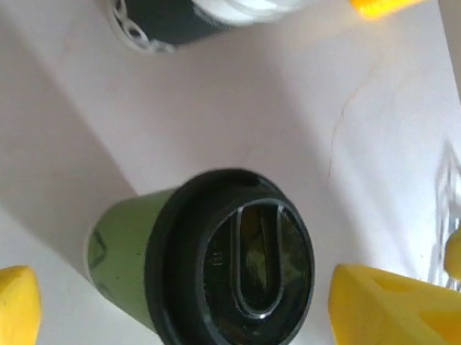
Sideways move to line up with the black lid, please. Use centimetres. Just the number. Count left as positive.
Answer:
-1.9
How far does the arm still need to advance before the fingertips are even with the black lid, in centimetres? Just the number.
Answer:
6.1
